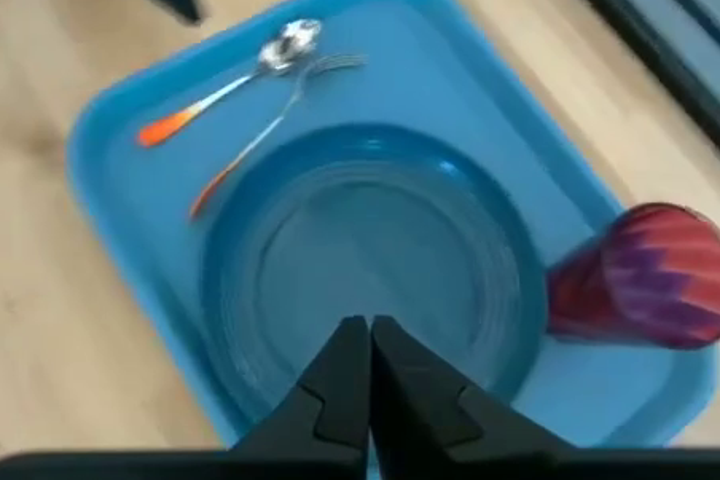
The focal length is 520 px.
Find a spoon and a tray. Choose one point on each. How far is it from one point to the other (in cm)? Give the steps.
Spoon: at (290, 45), depth: about 42.0 cm
Tray: at (612, 396), depth: about 38.7 cm
Difference across the image: about 36.7 cm
Depth difference = 42.0 - 38.7 = 3.3 cm
Total distance = sqrt(difference across the image^2 + depth difference^2) = sqrt(36.7^2 + 3.3^2) = 36.8 cm
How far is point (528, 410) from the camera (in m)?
0.38
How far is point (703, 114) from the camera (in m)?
0.46
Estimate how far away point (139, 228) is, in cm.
38.9
